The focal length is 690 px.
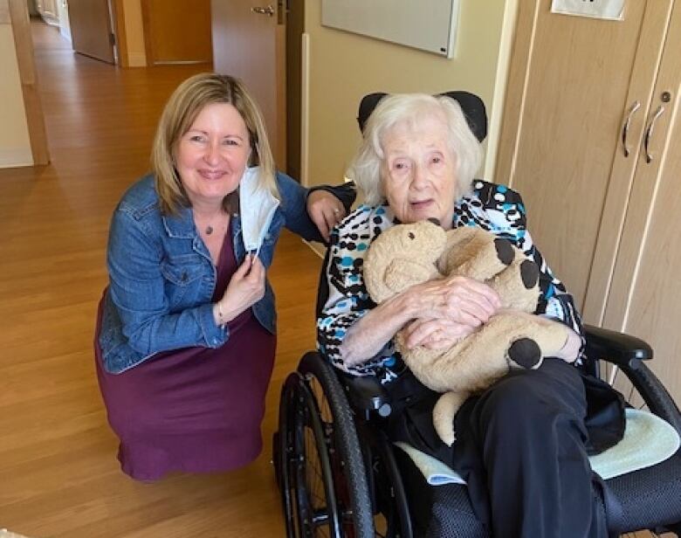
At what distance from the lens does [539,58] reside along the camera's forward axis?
1798 millimetres

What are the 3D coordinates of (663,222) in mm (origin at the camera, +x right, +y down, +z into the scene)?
(736, -107, 1582)

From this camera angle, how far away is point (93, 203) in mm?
3740

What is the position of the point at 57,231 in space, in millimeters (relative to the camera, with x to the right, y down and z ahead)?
(-1384, -186, 3385)

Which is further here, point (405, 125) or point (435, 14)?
point (435, 14)

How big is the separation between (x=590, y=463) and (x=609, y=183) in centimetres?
79

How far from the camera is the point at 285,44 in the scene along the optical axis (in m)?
3.39

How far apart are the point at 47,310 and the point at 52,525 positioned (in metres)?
1.14

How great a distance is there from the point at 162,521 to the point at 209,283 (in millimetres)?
613

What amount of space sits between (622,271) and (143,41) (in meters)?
6.73

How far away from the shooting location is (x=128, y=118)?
211 inches

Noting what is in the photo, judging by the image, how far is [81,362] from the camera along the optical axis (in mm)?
2357

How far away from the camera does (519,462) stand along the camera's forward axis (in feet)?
3.42

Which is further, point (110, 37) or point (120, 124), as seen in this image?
point (110, 37)

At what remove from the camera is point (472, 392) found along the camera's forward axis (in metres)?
1.22

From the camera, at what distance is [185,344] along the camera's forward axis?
1.63m

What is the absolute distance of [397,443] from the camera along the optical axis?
4.10 ft

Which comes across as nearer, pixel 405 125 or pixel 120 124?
pixel 405 125

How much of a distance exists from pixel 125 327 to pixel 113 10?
6.44 m

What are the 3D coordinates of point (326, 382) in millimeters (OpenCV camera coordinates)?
(-25, 209, 1273)

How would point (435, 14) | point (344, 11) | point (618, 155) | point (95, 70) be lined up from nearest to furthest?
1. point (618, 155)
2. point (435, 14)
3. point (344, 11)
4. point (95, 70)

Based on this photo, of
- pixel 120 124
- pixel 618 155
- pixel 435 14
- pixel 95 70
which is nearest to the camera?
pixel 618 155

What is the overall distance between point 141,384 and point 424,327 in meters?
0.81
